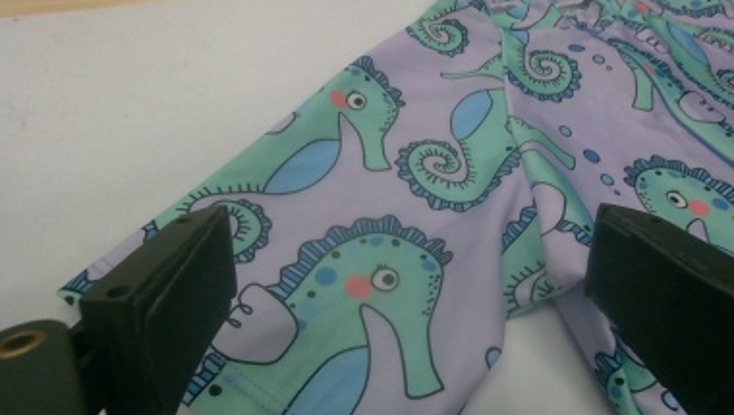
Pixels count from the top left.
lens-to-spot at pixel (211,298) distance (cm) = 8.5
the spot at pixel (704,170) vs the spot at pixel (302,278) closest = spot at pixel (302,278)
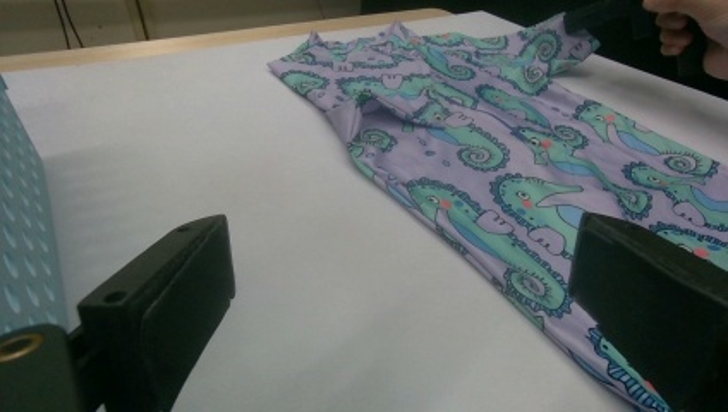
lens-to-spot at pixel (14,241) distance (cm) = 13.2
the spot at pixel (229,388) vs the spot at pixel (232,169) closest = spot at pixel (229,388)
